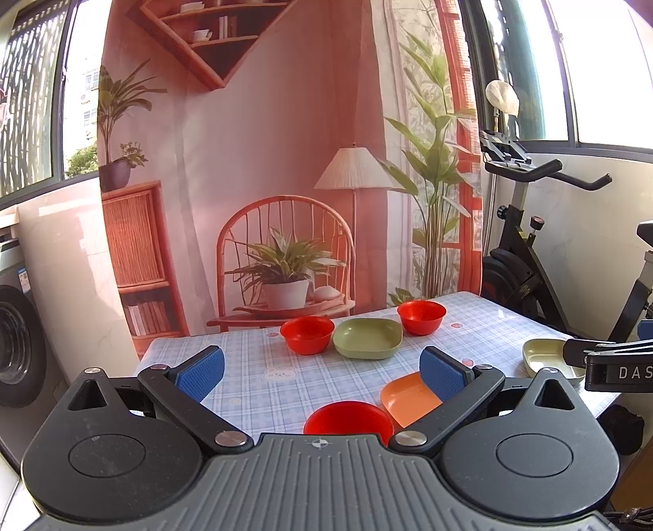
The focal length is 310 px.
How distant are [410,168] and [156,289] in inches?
31.26

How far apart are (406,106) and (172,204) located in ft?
2.294

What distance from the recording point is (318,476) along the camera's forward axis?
0.161ft

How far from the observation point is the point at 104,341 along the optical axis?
1049mm

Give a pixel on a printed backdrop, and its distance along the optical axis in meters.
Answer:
(265, 163), 0.733 meters

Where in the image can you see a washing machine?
[16, 343]

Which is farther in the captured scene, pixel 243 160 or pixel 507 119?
pixel 507 119

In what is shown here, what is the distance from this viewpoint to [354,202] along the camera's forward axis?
32.44 inches

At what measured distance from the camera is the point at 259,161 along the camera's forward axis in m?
0.728

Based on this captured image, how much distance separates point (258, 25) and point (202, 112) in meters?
0.290

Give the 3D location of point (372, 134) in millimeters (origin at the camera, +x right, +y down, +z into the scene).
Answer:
(142, -389, 770)

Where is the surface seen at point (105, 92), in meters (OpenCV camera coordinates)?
(-0.579, -0.496, 0.559)

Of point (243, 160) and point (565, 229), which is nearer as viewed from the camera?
point (243, 160)

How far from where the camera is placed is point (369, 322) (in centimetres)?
66.5

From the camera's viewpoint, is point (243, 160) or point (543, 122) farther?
point (543, 122)

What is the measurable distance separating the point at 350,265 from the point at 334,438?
0.832 meters

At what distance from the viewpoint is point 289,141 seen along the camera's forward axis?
0.728 metres

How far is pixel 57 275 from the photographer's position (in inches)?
36.30

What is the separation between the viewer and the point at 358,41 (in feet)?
2.196
